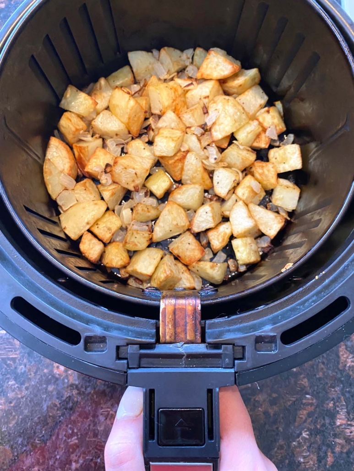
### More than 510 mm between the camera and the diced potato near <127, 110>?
nope

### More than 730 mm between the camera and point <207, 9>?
nope

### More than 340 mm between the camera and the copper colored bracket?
nope

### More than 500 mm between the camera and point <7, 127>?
nope

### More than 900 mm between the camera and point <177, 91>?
nope

